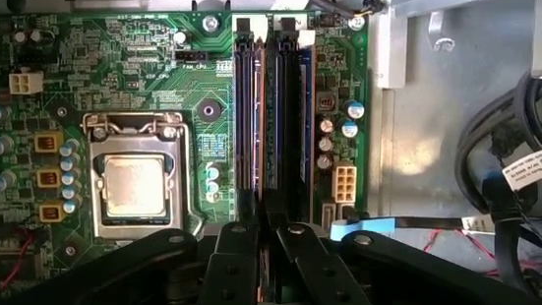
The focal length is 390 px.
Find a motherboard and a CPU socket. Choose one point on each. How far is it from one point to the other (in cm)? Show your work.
Motherboard: at (77, 134), depth ~ 19.8 cm
CPU socket: at (139, 149), depth ~ 19.6 cm
Gap in the image plane ~ 3.3 cm
Depth gap = 19.8 - 19.6 = 0.2 cm
Total distance = sqrt(gap in the image plane**2 + depth gap**2) = sqrt(3.3**2 + 0.2**2) = 3.3 cm
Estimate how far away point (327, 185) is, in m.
0.194
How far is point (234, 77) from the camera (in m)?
0.184
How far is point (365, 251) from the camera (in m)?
0.104
